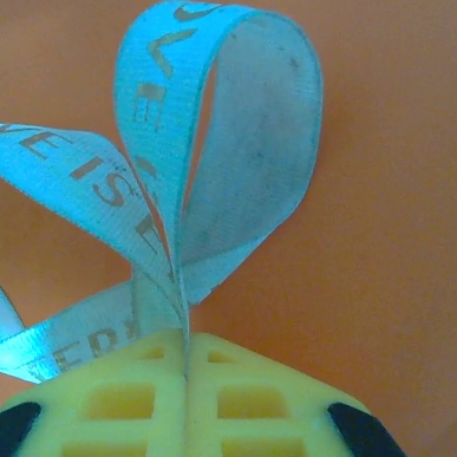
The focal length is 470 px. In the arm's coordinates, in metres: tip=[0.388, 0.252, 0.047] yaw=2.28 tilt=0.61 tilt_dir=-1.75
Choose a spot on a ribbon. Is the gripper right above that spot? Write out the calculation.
Ribbon: pixel (220, 132)
Spot straight below the gripper: (208, 338)
Offset right in the picture ≈ 0.005 m
Offset up in the picture ≈ 0.046 m
Picture right, in the arm's axes = (cos(yaw), sin(yaw)) = (cos(2.28), sin(2.28)) = (-0.651, 0.759)
Picture up, in the arm's axes = (-sin(yaw), cos(yaw)) = (-0.759, -0.651)
Move = offset right · picture right + offset up · picture up = 0.005 · (-0.651, 0.759) + 0.046 · (-0.759, -0.651) = (-0.038, -0.026) m
Target = tip + move = (0.388, 0.252) + (-0.038, -0.026) = (0.350, 0.226) m
Distance to move = √((-0.038)² + (-0.026)²) = 0.046 m
Lined up (within 0.02 m)? 0.046 ≥ 0.02, so no
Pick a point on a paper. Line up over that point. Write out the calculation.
Paper: pixel (263, 126)
Spot straight below the gripper: (208, 338)
Offset right in the picture ≈ 0.014 m
Offset up in the picture ≈ 0.047 m
Picture right, in the arm's axes = (cos(yaw), sin(yaw)) = (cos(2.28), sin(2.28)) = (-0.651, 0.759)
Picture up, in the arm's axes = (-sin(yaw), cos(yaw)) = (-0.759, -0.651)
Move = offset right · picture right + offset up · picture up = 0.014 · (-0.651, 0.759) + 0.047 · (-0.759, -0.651) = (-0.045, -0.020) m
Target = tip + move = (0.388, 0.252) + (-0.045, -0.020) = (0.343, 0.232) m
Distance to move = √((-0.045)² + (-0.020)²) = 0.049 m
Lined up before the move (within 0.02 m)? 0.049 ≥ 0.02, so no
